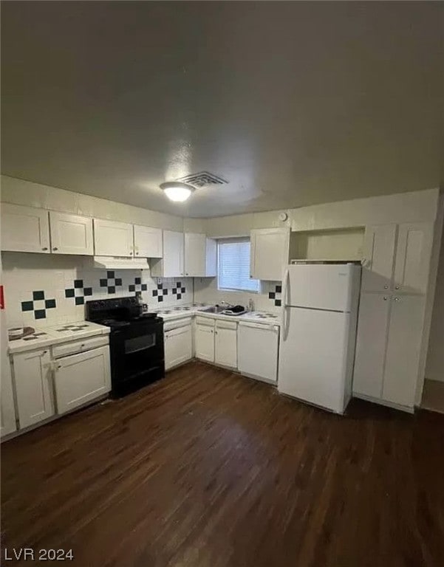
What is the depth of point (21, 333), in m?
2.406
